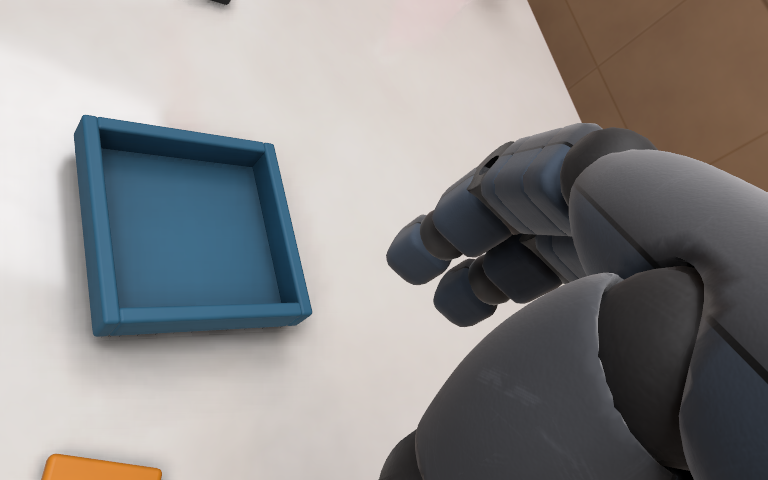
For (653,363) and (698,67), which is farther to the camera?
(698,67)

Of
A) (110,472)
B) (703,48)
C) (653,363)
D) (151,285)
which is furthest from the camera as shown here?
(703,48)

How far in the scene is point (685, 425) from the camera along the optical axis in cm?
6.1

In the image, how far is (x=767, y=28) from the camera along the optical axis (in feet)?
3.502

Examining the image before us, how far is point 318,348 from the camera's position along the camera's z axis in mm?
389

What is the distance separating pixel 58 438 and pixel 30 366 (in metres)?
0.035

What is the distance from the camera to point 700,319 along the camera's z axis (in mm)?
66

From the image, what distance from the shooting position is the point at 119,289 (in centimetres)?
32.0

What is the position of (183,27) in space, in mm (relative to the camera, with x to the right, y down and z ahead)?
(-140, -148, 442)

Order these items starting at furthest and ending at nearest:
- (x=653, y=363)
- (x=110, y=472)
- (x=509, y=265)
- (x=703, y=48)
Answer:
(x=703, y=48), (x=110, y=472), (x=509, y=265), (x=653, y=363)

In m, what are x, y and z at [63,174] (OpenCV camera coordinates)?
(-0.172, -0.035, 0.340)

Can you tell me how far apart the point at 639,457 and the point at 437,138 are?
1.688ft

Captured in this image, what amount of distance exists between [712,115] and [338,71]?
2.863ft

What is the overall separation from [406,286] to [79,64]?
255mm

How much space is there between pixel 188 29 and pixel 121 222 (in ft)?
0.573

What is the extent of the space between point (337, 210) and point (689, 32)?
39.32 inches

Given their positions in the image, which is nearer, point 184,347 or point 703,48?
point 184,347

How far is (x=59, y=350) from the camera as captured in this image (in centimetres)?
29.9

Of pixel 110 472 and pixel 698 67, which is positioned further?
pixel 698 67

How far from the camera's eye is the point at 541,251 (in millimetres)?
152

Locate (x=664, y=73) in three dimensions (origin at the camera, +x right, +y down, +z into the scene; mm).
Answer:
(531, -315, 1201)

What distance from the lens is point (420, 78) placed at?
59.6cm

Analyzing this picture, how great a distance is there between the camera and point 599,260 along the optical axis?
0.296 ft
